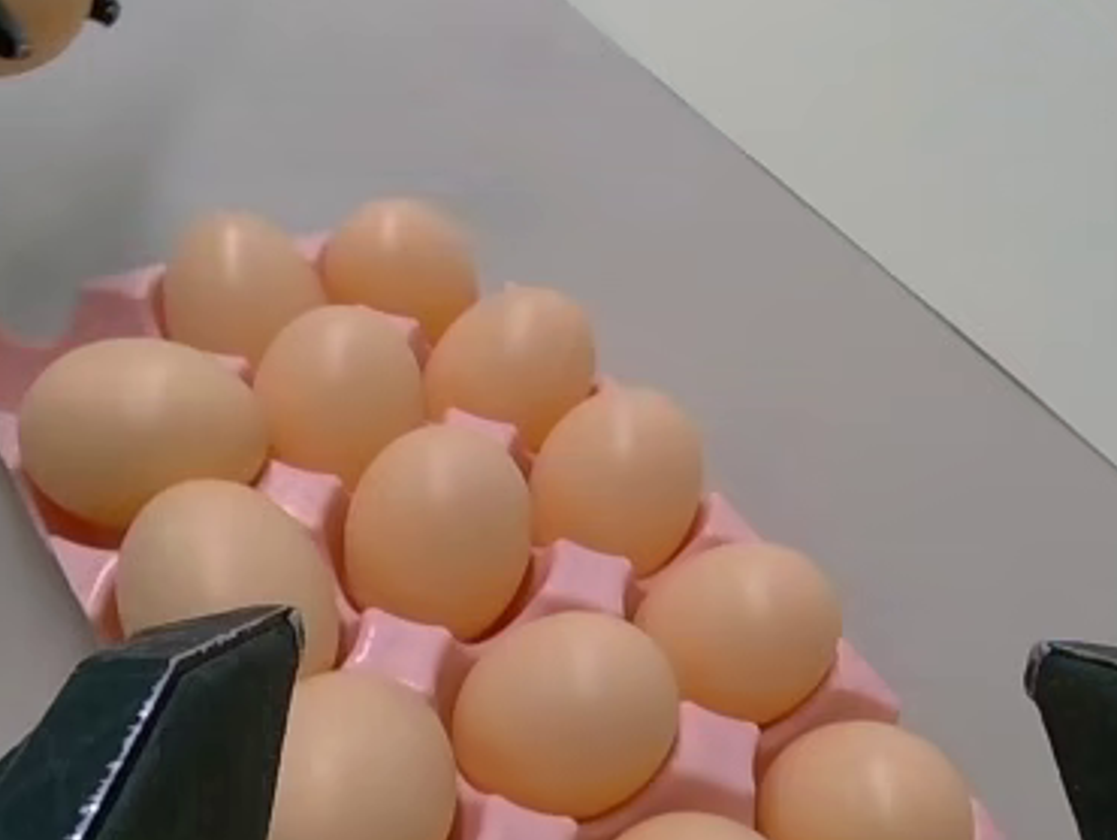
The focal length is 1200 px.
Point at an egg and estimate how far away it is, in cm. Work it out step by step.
Position in the image: (134, 415)
Edges: (21, 466), (242, 385)
Size in the image = sqrt((242 - 21)^2 + (466 - 385)^2) = 235 px
True size: about 4.9 cm
Depth = focal length * true size / size in the image = 1200 * 4.9 / 235 = 25.0 cm
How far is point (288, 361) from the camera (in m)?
0.27
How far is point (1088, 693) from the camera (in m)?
0.09
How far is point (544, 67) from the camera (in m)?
0.48
